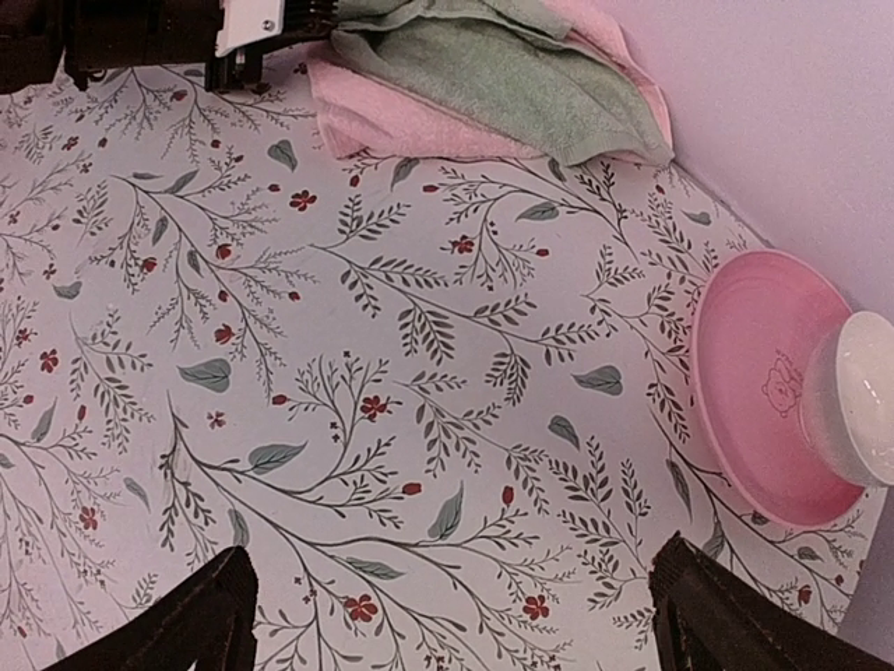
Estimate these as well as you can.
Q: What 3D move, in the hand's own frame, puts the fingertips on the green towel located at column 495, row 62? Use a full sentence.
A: In the end effector's own frame, reaching the green towel located at column 495, row 62 takes a move of 3.3 centimeters right, 13.4 centimeters up and 29.6 centimeters forward.
